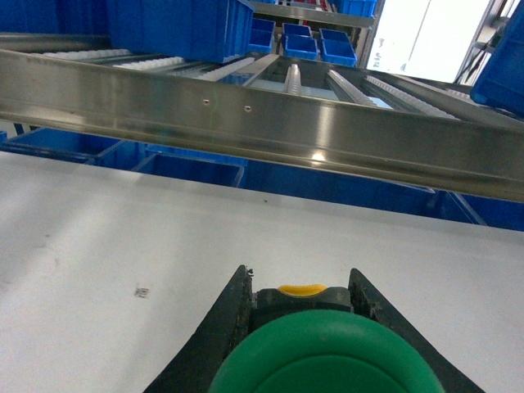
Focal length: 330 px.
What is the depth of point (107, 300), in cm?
35.3
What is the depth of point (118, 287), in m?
0.367
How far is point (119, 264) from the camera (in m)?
0.393
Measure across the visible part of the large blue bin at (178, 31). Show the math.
Real size ≈ 42.2 cm
Opposite edges: (110, 31), (249, 31)
Size in pixels = 249 - 110 = 139 px
